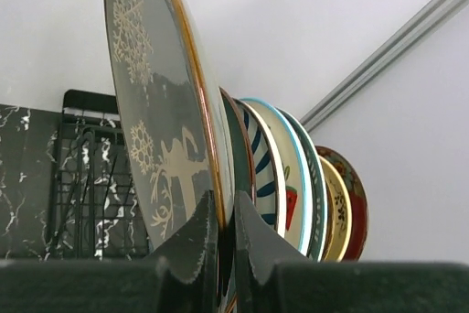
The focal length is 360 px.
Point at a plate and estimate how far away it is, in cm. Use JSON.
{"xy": [296, 174], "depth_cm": 26.0}
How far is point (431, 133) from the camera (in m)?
0.551
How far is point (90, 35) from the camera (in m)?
0.499
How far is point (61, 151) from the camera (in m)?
0.596
